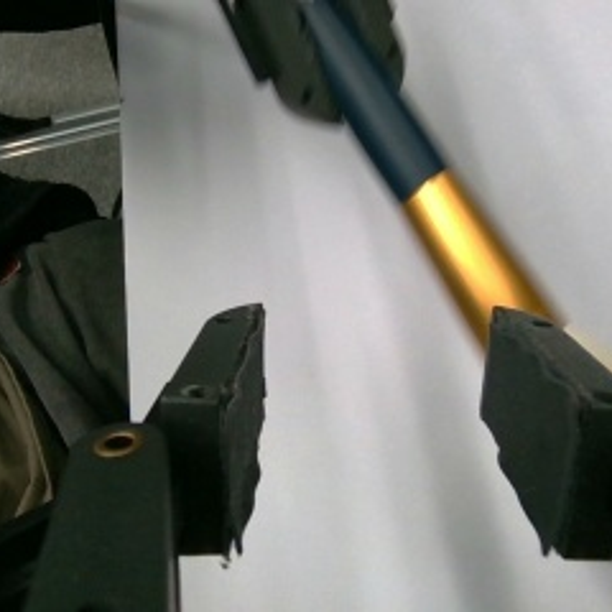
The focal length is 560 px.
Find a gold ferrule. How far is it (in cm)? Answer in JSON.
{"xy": [485, 274], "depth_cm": 12.1}
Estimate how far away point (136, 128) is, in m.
0.287
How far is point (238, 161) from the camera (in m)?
0.271
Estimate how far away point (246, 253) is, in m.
0.249
